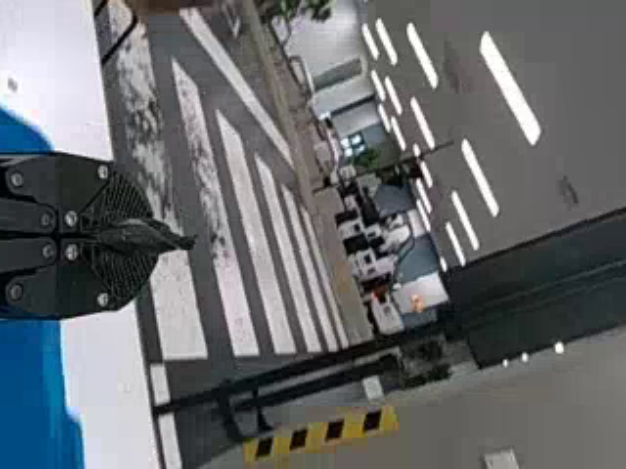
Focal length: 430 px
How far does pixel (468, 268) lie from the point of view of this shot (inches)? ~58.4 in
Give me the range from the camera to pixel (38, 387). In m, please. ~0.235 m
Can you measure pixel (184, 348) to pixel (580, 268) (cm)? ~161.0 cm
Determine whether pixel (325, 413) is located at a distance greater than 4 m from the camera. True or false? false
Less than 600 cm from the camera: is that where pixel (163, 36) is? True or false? true
